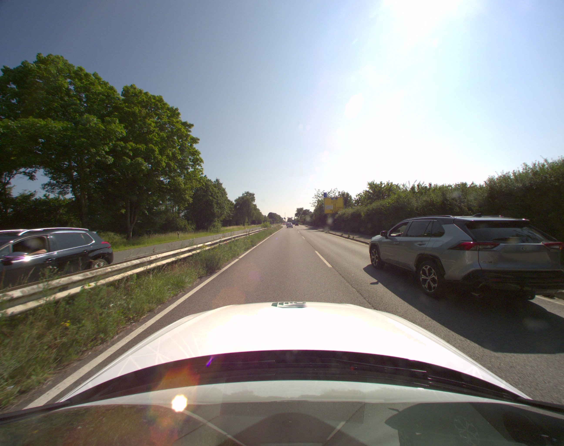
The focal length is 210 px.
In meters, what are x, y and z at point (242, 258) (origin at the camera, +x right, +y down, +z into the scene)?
(-1.91, 1.59, 9.17)

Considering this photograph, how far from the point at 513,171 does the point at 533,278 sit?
8.30 metres

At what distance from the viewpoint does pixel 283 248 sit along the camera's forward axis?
12324 mm

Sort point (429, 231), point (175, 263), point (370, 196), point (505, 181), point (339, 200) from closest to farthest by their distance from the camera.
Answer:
point (429, 231) < point (175, 263) < point (505, 181) < point (370, 196) < point (339, 200)

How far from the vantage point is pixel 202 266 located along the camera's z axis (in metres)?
6.62

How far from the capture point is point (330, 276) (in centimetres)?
601

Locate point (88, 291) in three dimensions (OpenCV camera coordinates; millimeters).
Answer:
(-2797, 981, 2993)

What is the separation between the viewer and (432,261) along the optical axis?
13.9 ft

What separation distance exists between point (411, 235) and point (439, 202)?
8.02 meters

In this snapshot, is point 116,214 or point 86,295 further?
point 116,214

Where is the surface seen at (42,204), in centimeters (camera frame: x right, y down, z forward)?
(-2619, -180, 2272)

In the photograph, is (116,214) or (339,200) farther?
(339,200)

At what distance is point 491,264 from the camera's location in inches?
120

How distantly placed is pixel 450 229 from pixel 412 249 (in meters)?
1.00

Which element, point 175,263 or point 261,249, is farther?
point 261,249

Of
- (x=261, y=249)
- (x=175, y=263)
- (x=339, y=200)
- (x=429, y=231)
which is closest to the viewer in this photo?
(x=429, y=231)

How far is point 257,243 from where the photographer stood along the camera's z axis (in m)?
14.5

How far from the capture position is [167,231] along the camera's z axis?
4453 centimetres

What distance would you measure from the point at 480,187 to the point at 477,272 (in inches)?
342

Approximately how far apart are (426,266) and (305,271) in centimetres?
329

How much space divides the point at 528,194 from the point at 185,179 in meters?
28.0

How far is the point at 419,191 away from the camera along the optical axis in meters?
15.2

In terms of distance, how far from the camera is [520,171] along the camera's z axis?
796cm
